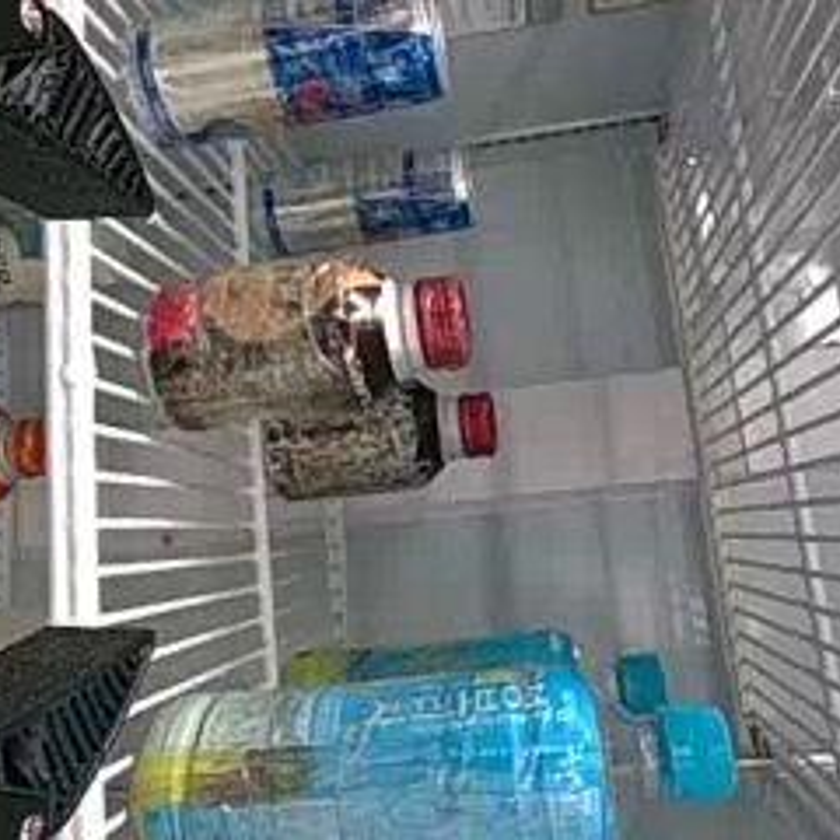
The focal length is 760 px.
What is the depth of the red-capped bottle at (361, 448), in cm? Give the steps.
Actual span ≈ 13.2 cm
Endpoints: (267, 475), (496, 412)
Span in pixels = √((496 − 267)² + (475 − 412)²) = 238 px
Distance = focal length × actual span / span in pixels = 760 × 13.2 / 238 = 42.2 cm
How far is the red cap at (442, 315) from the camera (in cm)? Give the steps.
Actual span ≈ 3.9 cm
Endpoints: (438, 277), (449, 370)
Span in pixels = √((449 − 438)² + (370 − 277)²) = 94 px
Distance = focal length × actual span / span in pixels = 760 × 3.9 / 94 = 31.5 cm
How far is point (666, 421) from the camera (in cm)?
56.0
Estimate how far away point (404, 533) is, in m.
0.595
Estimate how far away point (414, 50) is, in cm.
30.4
